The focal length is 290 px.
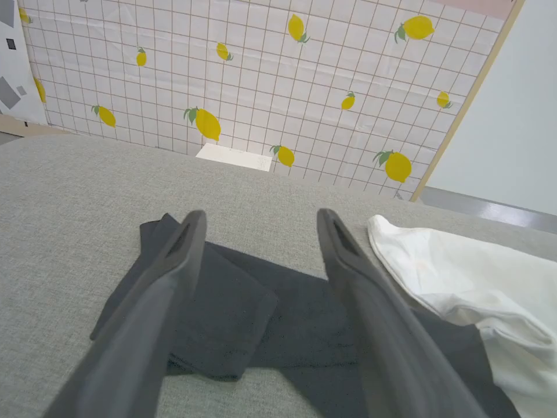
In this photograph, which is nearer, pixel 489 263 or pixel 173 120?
pixel 489 263

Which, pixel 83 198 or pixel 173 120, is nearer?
pixel 83 198

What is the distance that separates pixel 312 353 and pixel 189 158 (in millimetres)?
293

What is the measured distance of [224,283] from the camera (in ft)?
0.718

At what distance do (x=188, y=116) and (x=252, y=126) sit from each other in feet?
0.673

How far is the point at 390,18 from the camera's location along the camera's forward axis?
0.687m

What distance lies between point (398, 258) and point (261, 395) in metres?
0.181

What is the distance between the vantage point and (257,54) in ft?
2.463

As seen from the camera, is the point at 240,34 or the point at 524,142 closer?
the point at 240,34

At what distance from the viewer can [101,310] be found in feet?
0.601

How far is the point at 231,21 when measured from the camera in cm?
71.0

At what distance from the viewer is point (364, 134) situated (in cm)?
85.9

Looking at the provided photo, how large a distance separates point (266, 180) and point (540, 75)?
3.387 ft

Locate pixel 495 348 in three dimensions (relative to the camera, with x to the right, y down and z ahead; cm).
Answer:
(15.0, 9.7, 20.9)

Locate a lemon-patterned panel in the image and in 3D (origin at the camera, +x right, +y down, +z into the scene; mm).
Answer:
(257, 69), at (-59, -385, 774)

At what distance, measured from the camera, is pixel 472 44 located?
0.707m

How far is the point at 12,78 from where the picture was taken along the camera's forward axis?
823 millimetres

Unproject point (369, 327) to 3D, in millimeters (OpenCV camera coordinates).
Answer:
(25, 33, 83)
